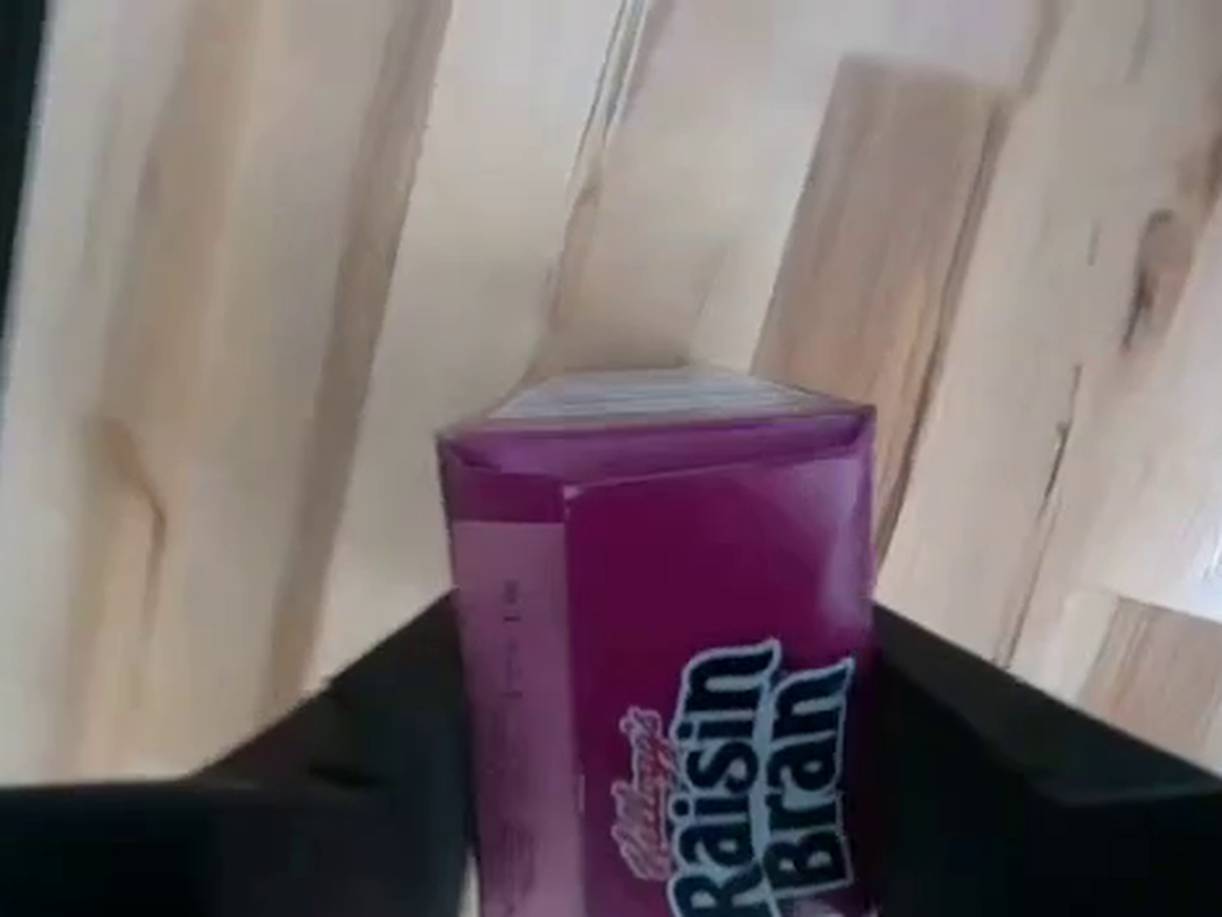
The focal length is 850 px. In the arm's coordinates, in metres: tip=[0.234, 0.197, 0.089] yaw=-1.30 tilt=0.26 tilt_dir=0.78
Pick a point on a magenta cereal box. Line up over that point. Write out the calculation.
Magenta cereal box: at (661, 651)
Where the gripper would land: (658, 618)
Error right in the picture ≈ 0.001 m
Error up in the picture ≈ 0.008 m (measured parallel to the ground, though from here the point appears below the landing spot)
Picture right, in the arm's axes = (cos(yaw), sin(yaw)) = (cos(-1.30), sin(-1.30)) = (0.267, -0.964)
Picture up, in the arm's axes = (-sin(yaw), cos(yaw)) = (0.964, 0.267)
Move = error right * picture right + error up * picture up = 0.001 * (0.267, -0.964) + 0.008 * (0.964, 0.267) = (0.008, 0.001) m
Target = tip + move = (0.234, 0.197) + (0.008, 0.001) = (0.242, 0.198) m
Length of the move = sqrt(0.008^2 + 0.001^2) = 0.008 m
Lined up before moving (within 0.02 m)? 0.008 < 0.02, so yes
